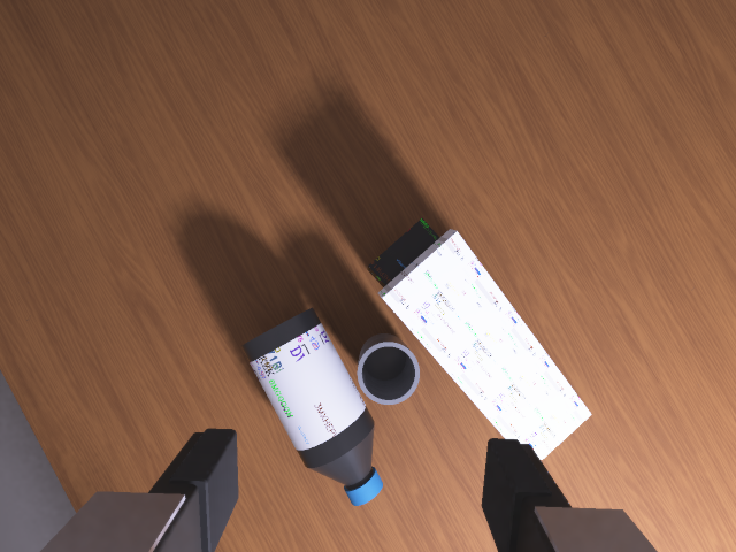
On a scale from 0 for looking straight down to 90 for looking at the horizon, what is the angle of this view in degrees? 2 degrees
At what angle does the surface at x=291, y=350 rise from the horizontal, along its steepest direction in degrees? 15 degrees
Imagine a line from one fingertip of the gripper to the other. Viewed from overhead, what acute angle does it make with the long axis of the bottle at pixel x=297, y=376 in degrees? 59 degrees
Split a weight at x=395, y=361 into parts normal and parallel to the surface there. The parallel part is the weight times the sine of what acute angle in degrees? 0 degrees
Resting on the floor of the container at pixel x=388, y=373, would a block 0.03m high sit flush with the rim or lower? yes
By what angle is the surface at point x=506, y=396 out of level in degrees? 19 degrees
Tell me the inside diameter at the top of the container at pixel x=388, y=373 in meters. 0.04m
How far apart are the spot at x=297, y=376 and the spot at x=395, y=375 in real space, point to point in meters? 0.10m
